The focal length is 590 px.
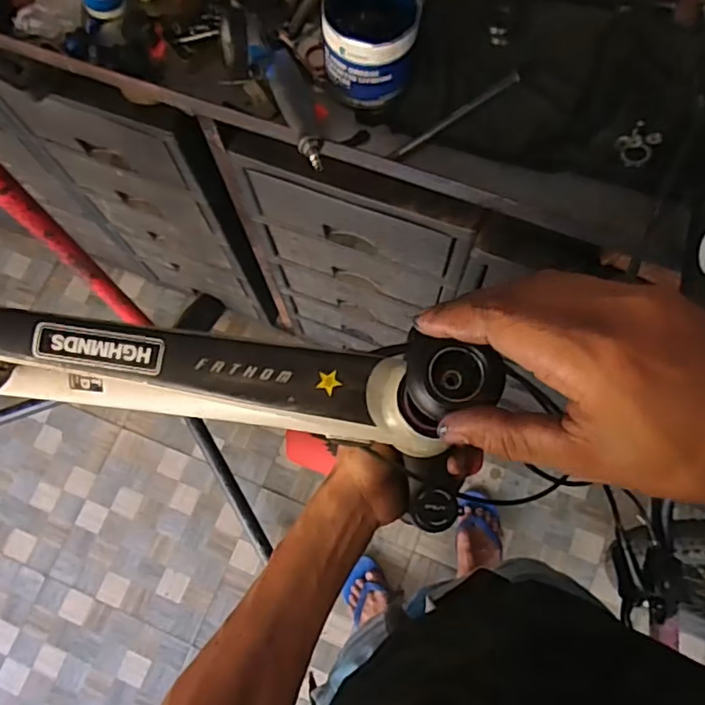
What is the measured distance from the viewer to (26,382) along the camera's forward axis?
0.546 m

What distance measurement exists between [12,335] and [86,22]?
1.768 ft

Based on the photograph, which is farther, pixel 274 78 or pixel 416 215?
pixel 416 215

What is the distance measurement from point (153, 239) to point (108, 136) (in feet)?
1.296

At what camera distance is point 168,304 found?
1.561 meters

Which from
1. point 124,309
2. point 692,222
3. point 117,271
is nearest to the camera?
point 692,222

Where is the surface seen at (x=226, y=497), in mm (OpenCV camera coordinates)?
(-293, 338, 1328)

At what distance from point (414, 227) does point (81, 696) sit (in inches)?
49.48

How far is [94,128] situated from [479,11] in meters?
0.568

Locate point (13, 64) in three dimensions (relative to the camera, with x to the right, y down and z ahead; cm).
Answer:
(-45.9, -38.6, 81.8)

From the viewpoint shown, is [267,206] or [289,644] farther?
[267,206]

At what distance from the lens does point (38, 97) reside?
852 mm

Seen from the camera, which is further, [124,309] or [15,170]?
[15,170]

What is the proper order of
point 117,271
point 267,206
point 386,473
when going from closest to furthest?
point 386,473 → point 267,206 → point 117,271

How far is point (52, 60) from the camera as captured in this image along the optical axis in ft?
2.443

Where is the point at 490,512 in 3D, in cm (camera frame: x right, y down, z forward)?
(31.7, 37.2, 134.0)

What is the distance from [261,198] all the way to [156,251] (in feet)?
1.786

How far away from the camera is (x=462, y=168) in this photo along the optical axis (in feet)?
2.206

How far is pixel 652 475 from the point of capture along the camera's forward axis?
224 mm

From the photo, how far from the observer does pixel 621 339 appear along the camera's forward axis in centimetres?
21.5

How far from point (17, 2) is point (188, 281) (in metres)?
0.763

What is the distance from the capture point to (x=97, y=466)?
1.424 metres

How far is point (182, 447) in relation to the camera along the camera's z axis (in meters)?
1.447
